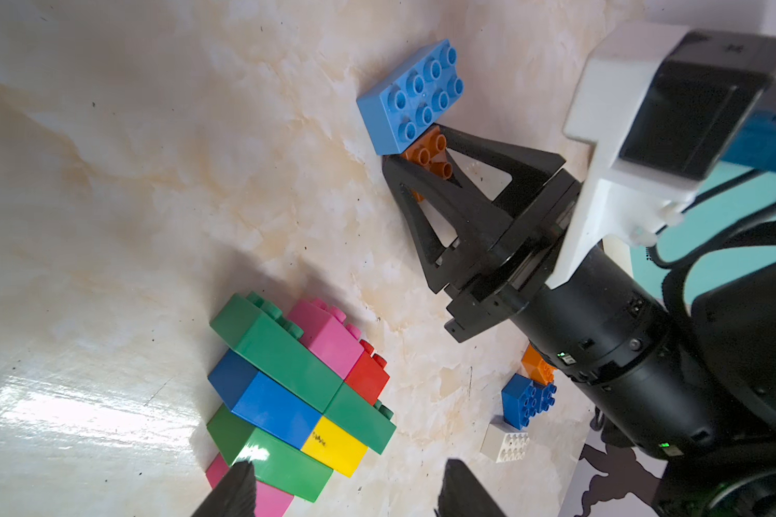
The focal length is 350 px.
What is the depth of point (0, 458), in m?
0.126
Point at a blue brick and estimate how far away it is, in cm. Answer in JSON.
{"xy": [411, 97], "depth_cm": 18.6}
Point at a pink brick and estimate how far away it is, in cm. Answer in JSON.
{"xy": [328, 339], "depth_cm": 16.8}
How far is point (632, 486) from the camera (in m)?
0.658
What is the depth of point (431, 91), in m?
0.195
